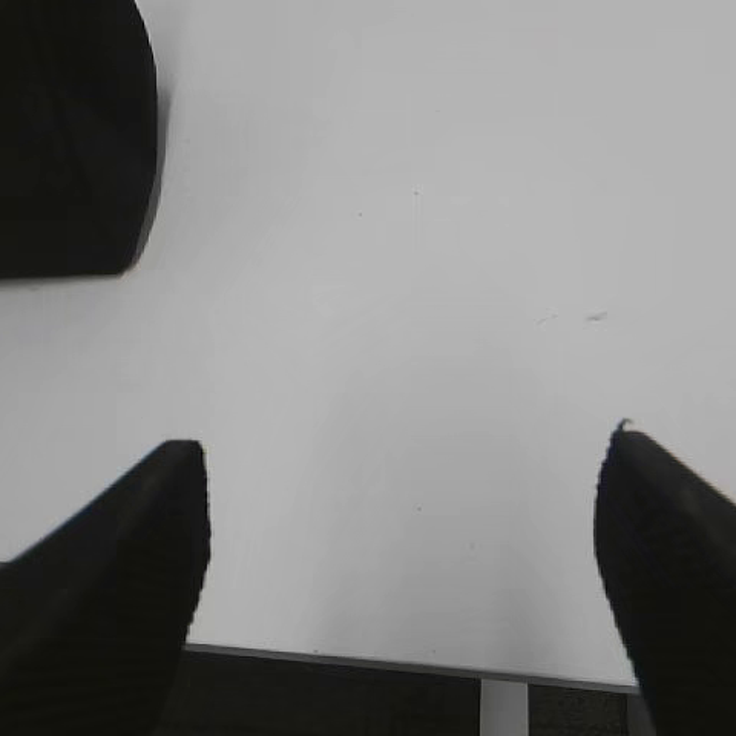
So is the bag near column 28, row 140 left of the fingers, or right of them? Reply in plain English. Relative to the end effector, the bag near column 28, row 140 falls on the left.
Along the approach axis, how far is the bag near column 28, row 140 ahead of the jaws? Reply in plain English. To be level with the bag near column 28, row 140, the gripper must still advance 22.8 centimeters.
